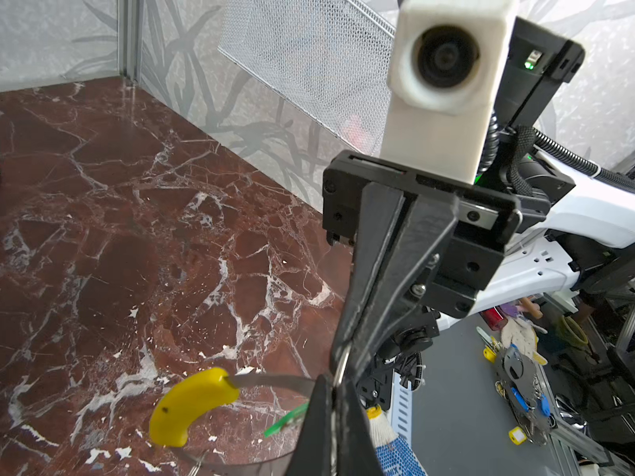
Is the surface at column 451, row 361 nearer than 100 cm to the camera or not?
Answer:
yep
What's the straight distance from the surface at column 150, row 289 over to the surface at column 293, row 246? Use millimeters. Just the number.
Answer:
259
